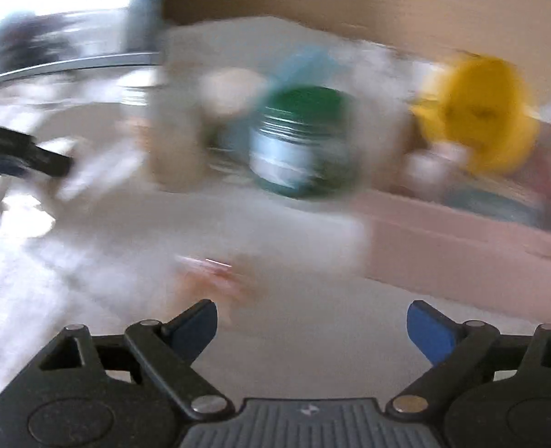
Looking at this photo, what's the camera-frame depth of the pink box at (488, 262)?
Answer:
16.8 cm or so.
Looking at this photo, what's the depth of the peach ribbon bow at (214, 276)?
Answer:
22.1 cm or so.
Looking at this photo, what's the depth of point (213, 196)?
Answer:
29.0 cm or so.
